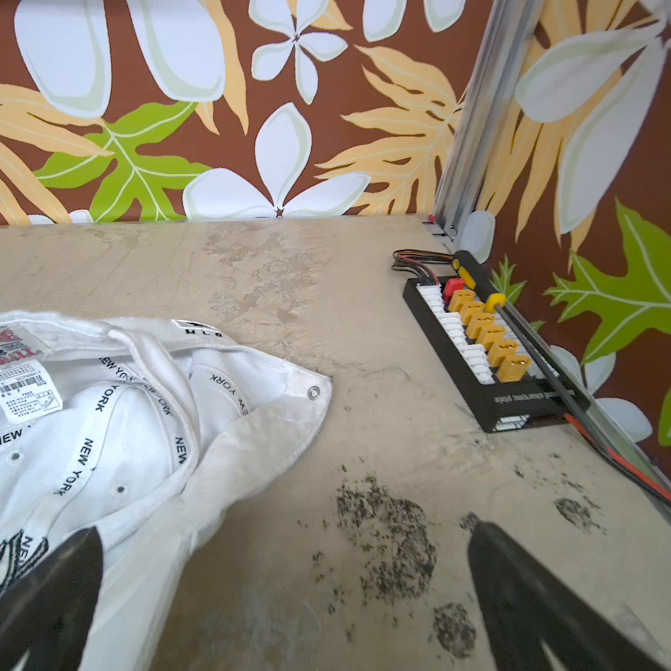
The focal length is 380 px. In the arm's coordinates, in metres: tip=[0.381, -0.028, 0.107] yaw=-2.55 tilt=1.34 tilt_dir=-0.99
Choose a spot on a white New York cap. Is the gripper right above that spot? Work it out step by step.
White New York cap: at (12, 429)
Spot straight below the gripper: (277, 655)
Gap right in the picture ~ -0.149 m
Gap up in the picture ~ 0.087 m
Picture right, in the arm's axes = (cos(yaw), sin(yaw)) = (cos(-2.55), sin(-2.55)) = (-0.830, -0.558)
Picture up, in the arm's axes = (-sin(yaw), cos(yaw)) = (0.558, -0.830)
Move = gap right * picture right + gap up * picture up = -0.149 * (-0.830, -0.558) + 0.087 * (0.558, -0.830) = (0.172, 0.011) m
Goal = tip + move = (0.381, -0.028) + (0.172, 0.011) = (0.553, -0.017) m
Distance to move = sqrt(0.172**2 + 0.011**2) = 0.172 m
Lined up (within 0.02 m)? 0.172 >= 0.02, so no
